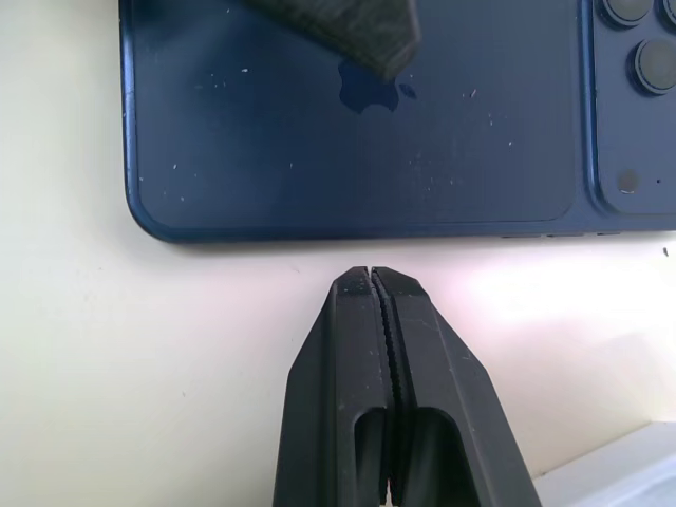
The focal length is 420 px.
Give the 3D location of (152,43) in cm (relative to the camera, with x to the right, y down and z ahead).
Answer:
(-4.0, -4.6, 9.1)

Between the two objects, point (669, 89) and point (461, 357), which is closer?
point (461, 357)

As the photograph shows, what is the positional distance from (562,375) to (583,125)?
3.14 inches

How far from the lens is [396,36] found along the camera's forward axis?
0.227 ft

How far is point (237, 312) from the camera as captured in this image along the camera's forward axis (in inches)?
4.02

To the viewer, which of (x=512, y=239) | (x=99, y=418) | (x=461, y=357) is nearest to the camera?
(x=461, y=357)

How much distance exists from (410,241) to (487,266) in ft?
0.089

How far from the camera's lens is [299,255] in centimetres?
10.7

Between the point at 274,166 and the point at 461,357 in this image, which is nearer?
the point at 461,357

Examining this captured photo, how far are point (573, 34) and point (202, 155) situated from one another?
0.121 metres

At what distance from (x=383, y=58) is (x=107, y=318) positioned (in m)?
0.082

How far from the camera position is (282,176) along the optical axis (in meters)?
0.100

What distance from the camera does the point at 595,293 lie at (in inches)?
5.43

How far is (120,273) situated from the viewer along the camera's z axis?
9.7 cm

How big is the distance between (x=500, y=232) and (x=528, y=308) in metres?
0.029

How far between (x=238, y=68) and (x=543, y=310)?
11.3 centimetres

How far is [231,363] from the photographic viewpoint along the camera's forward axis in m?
0.101

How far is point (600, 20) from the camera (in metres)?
0.133

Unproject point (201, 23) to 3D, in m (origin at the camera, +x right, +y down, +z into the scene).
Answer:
(-0.030, -0.052, 0.093)

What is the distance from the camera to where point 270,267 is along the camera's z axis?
105mm

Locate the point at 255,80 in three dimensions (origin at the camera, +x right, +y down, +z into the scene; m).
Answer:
(-0.018, -0.040, 0.097)

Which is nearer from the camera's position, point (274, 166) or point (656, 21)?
point (274, 166)

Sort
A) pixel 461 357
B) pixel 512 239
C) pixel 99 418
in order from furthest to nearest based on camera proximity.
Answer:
1. pixel 512 239
2. pixel 99 418
3. pixel 461 357
